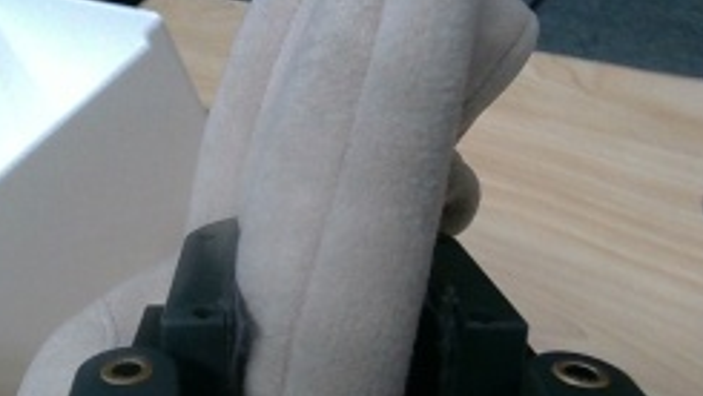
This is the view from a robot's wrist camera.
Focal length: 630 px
the spot at (130, 144) depth value:
11.6 inches
the spot at (506, 374) camera depth:
3.0 inches
depth at the spot at (546, 170):
14.8 inches
